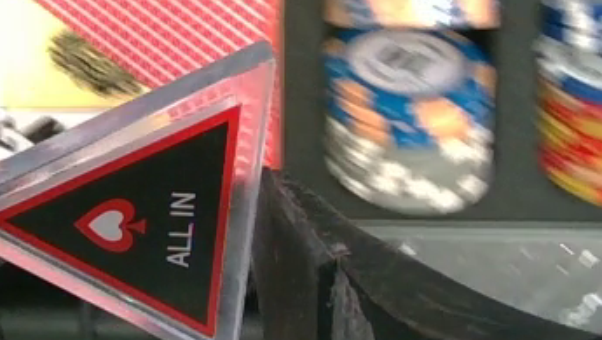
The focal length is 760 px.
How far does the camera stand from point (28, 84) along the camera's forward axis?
0.612 ft

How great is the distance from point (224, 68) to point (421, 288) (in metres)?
0.061

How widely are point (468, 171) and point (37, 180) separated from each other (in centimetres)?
10.8

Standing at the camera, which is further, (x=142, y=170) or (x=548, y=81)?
(x=548, y=81)

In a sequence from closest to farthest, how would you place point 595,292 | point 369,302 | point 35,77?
point 369,302
point 35,77
point 595,292

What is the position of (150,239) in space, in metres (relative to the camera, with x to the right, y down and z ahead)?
(-0.029, 0.013, 0.142)

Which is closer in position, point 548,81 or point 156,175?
point 156,175

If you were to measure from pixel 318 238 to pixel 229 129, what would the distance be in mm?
36

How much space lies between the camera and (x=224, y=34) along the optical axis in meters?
0.186

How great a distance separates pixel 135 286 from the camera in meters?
0.147

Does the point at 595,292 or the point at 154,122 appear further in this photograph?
the point at 595,292

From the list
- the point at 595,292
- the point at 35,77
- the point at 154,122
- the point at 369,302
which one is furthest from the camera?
the point at 595,292

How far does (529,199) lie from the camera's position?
208 millimetres

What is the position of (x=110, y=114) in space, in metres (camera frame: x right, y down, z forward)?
(-0.035, -0.010, 0.136)

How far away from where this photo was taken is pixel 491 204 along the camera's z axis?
20.8cm

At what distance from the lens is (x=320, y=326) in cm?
10.0

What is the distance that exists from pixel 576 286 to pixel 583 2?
0.365ft

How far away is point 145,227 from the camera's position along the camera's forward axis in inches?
5.53

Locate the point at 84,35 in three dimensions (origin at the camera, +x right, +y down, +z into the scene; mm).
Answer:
(-55, -34, 184)

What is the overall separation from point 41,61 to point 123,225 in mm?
68

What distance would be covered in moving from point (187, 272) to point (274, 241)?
0.027 m

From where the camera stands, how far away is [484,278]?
0.267 metres

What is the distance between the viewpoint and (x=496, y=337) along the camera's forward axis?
69 mm
